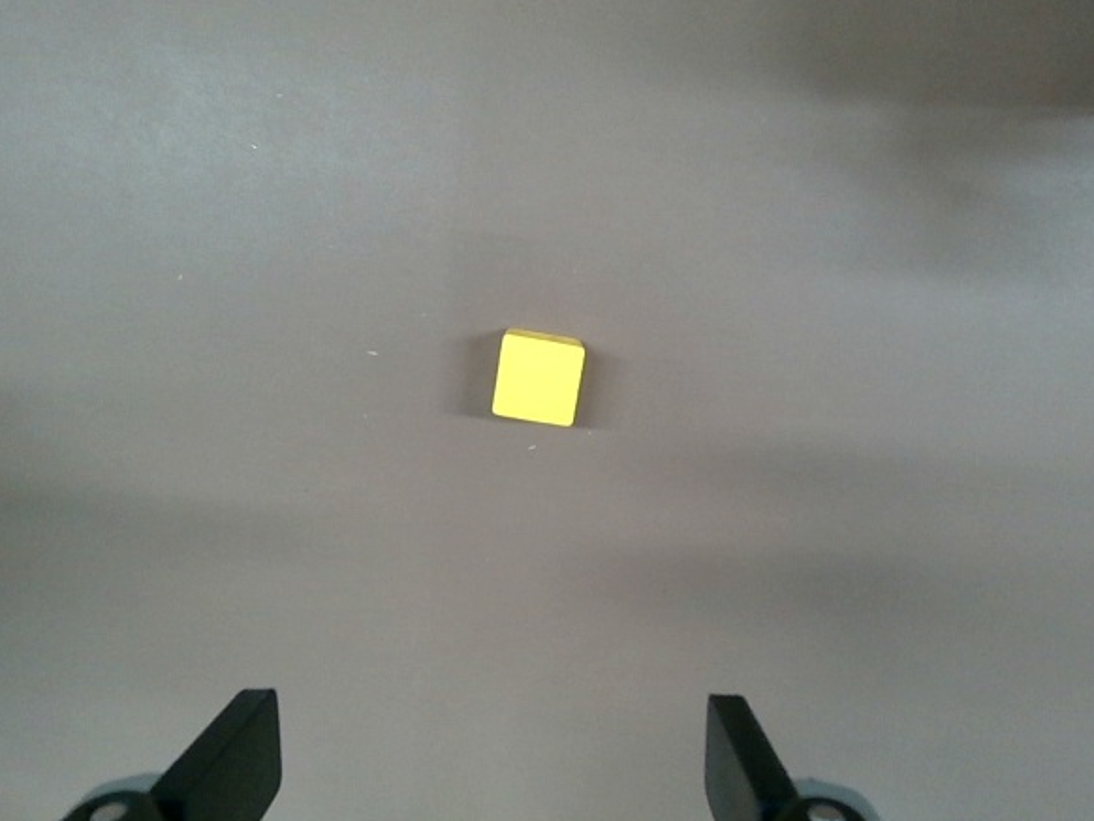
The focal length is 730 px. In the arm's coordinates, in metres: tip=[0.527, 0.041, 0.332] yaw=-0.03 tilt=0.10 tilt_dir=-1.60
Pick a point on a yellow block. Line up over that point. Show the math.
Yellow block: at (540, 365)
Where the gripper would land: (526, 432)
Error right in the picture ≈ 0.010 m
Error up in the picture ≈ 0.049 m
Picture right, in the arm's axes = (cos(yaw), sin(yaw)) = (cos(-0.03), sin(-0.03)) = (1.000, -0.030)
Picture up, in the arm's axes = (-sin(yaw), cos(yaw)) = (0.030, 1.000)
Move = error right × picture right + error up × picture up = 0.010 × (1.000, -0.030) + 0.049 × (0.030, 1.000) = (0.011, 0.049) m
Goal = tip + move = (0.527, 0.041) + (0.011, 0.049) = (0.538, 0.090) m
Distance to move = √(0.011² + 0.049²) = 0.050 m
Lined up before the move (within 0.02 m)? 0.050 ≥ 0.02, so no
